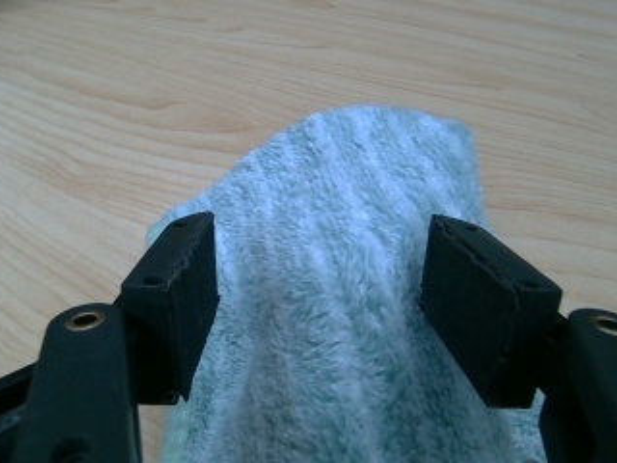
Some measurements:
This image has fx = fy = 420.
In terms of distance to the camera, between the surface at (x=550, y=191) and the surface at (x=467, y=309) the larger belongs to the surface at (x=550, y=191).
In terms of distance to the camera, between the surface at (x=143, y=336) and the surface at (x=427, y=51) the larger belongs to the surface at (x=427, y=51).
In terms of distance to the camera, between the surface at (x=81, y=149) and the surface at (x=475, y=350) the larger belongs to the surface at (x=81, y=149).
